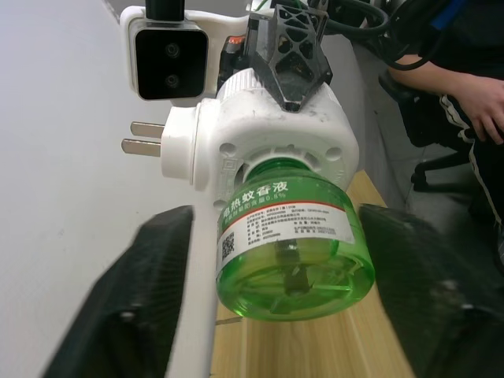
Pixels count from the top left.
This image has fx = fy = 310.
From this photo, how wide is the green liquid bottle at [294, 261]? About 3.9 cm
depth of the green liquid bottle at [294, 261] About 7.6 cm
